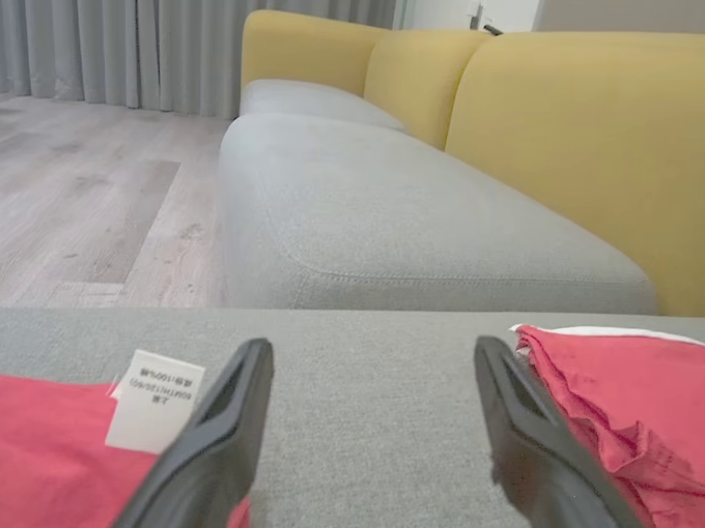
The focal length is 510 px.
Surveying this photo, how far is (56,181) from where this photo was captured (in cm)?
174.4

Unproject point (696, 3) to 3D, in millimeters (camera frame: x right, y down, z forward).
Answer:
(757, -576, 1119)

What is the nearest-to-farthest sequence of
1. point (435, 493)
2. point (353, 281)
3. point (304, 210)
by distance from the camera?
1. point (435, 493)
2. point (353, 281)
3. point (304, 210)

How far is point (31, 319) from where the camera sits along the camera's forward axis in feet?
1.08

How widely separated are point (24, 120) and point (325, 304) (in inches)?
103.75

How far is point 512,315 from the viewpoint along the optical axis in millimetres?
424

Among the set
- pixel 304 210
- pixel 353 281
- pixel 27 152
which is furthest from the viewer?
pixel 27 152

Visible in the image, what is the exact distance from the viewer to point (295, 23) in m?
2.63

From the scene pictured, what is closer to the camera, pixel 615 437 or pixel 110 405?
pixel 110 405

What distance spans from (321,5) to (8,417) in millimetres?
3563

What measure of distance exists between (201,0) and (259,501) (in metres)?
3.53

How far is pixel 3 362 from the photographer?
274 mm

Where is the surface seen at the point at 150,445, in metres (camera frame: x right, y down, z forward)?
(-0.070, 0.063, 0.172)

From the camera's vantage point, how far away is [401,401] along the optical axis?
0.27 meters

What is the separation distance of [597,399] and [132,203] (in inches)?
64.46

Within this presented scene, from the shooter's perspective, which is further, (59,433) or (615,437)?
(615,437)

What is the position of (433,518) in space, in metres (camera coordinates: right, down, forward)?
(0.034, 0.106, 0.200)

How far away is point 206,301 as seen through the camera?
1.11 meters

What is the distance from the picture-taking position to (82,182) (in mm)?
1783

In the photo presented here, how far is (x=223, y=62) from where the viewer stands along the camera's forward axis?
3330mm

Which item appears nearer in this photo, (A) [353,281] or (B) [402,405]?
(B) [402,405]

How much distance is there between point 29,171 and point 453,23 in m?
1.88

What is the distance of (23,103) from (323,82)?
5.569 ft
